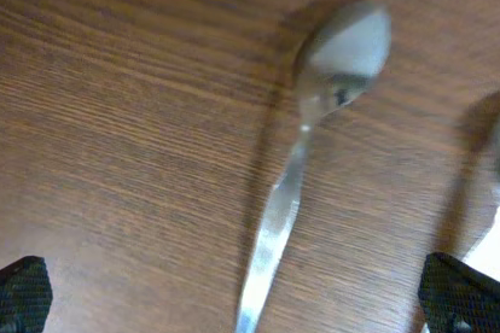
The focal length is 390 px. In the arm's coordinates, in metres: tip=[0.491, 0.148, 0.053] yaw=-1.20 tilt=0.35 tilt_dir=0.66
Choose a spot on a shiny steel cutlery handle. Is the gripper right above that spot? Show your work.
Shiny steel cutlery handle: pixel (278, 218)
Where the gripper would land: (250, 208)
Gap right in the image ≈ 0.011 m
Gap up in the image ≈ -0.004 m
Image right, in the arm's axes = (cos(yaw), sin(yaw)) = (cos(-1.20), sin(-1.20)) = (0.362, -0.932)
Image up, in the arm's axes = (-sin(yaw), cos(yaw)) = (0.932, 0.362)
Move = gap right × image right + gap up × image up = 0.011 × (0.362, -0.932) + (-0.004) × (0.932, 0.362) = (0.000, -0.012) m
Goal = tip + move = (0.491, 0.148) + (0.000, -0.012) = (0.491, 0.136) m
Distance to move = √(0.000² + (-0.012)²) = 0.012 m
Lined up (within 0.02 m)? 0.012 < 0.02, so yes
